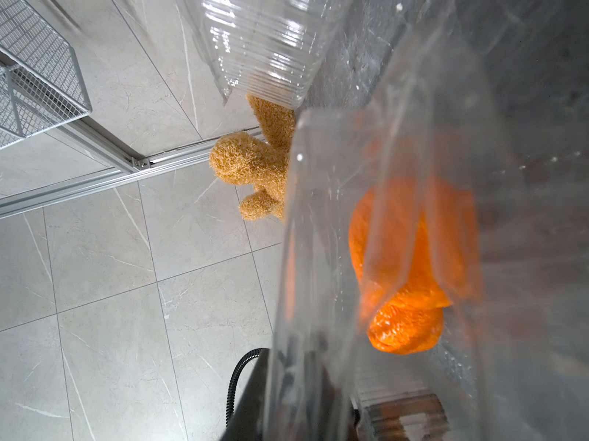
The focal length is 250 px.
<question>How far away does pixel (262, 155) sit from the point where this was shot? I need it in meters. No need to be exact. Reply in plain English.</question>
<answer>The distance from the camera to pixel (262, 155) is 0.37 m.</answer>
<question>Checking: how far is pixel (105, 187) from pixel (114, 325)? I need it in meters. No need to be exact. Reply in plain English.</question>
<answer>The actual distance between pixel (105, 187) and pixel (114, 325) is close to 0.33 m.</answer>
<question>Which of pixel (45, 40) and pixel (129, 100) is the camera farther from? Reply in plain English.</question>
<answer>Given pixel (45, 40) and pixel (129, 100), the farther one from the lens is pixel (129, 100).</answer>
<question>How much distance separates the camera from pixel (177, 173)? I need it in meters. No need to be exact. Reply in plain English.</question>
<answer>Pixel (177, 173) has a depth from the camera of 0.67 m.</answer>
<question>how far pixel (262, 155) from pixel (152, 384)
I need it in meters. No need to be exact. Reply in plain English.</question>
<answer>Taking depth into account, pixel (262, 155) and pixel (152, 384) are 0.58 m apart.</answer>
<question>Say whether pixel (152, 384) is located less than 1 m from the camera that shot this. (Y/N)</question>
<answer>Y.</answer>
